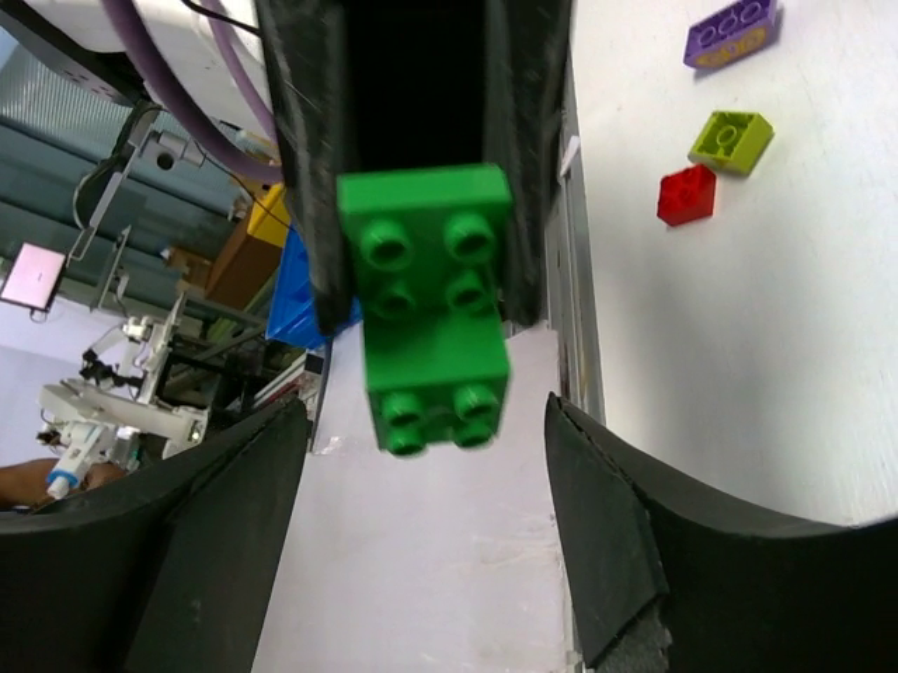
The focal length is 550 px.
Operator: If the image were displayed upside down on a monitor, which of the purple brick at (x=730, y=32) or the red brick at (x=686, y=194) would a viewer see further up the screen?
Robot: the red brick
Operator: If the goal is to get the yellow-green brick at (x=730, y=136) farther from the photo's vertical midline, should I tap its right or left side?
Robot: left
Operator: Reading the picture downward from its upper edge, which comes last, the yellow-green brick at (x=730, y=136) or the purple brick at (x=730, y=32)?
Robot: the yellow-green brick
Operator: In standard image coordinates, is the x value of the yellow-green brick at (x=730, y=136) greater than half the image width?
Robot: yes
